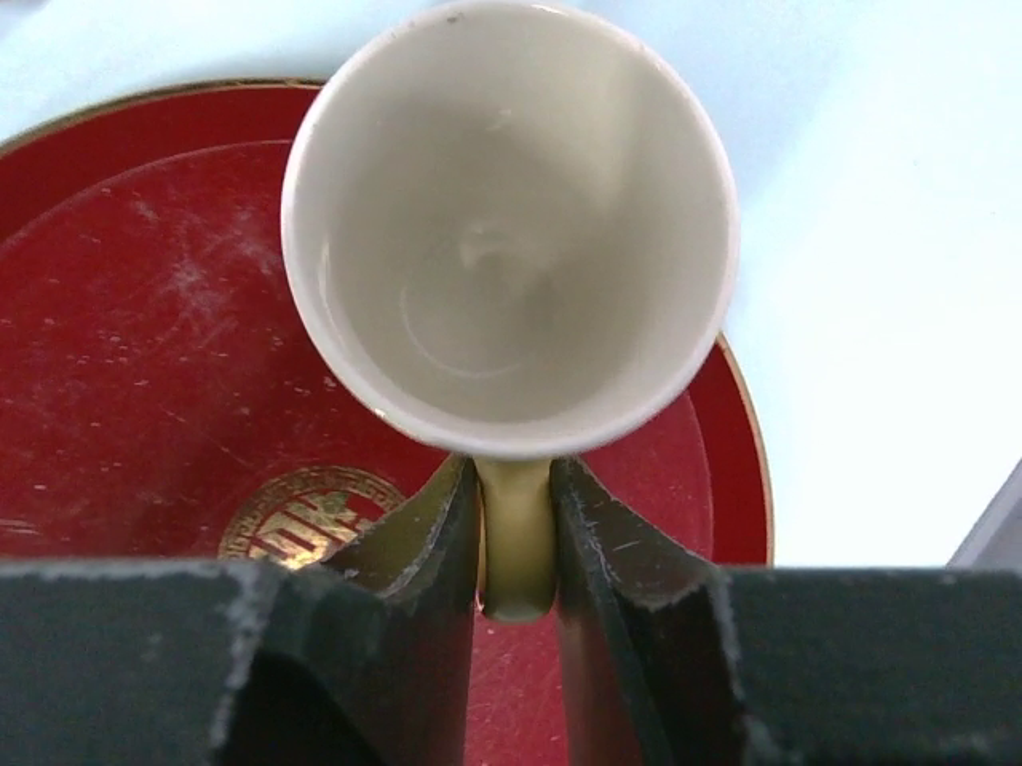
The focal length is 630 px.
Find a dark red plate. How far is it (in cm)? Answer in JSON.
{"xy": [179, 423], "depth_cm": 19.9}
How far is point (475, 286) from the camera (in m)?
0.161
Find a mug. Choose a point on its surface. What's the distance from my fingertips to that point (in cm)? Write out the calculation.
Where the fingertips would meet: at (513, 458), depth ≈ 14.9 cm
Mug: at (508, 206), depth ≈ 15.2 cm
Ahead = object depth - fingertip depth = 15.2 - 14.9 = 0.3 cm
Right of the fingertips ≈ -0.1 cm
Down from the fingertips ≈ -6.1 cm
Distance = √(ahead² + right² + down²) = √(0.3² + (-0.1)² + (-6.1)²) = 6.1 cm
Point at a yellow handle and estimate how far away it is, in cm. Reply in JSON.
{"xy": [519, 533], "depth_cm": 12.2}
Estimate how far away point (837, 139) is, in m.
0.230
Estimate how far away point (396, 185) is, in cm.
13.4
